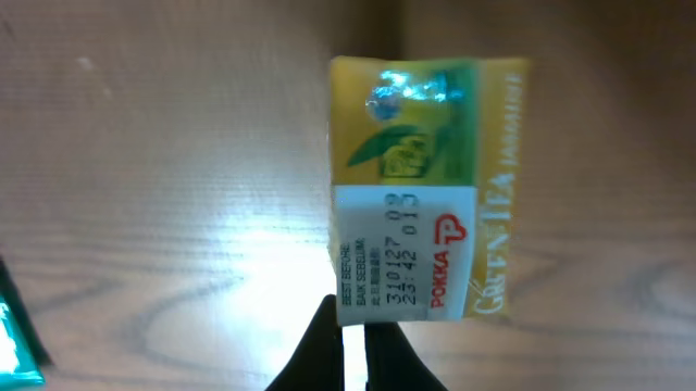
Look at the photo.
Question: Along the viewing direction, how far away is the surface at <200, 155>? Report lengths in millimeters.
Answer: 196

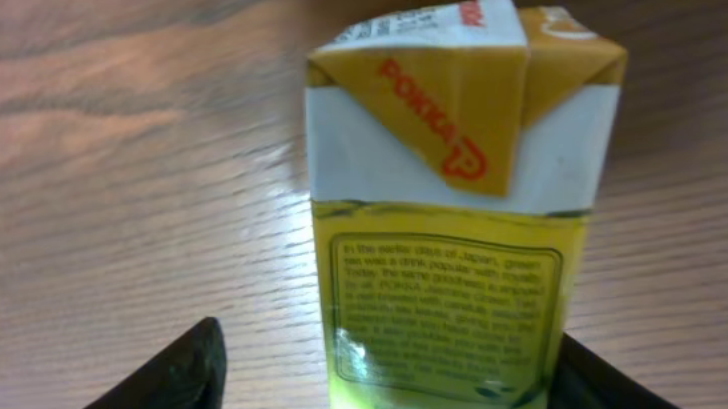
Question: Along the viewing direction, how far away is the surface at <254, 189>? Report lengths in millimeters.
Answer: 125

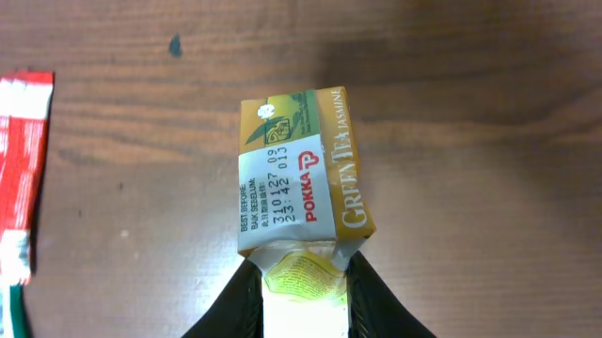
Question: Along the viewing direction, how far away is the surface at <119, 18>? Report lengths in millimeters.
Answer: 222

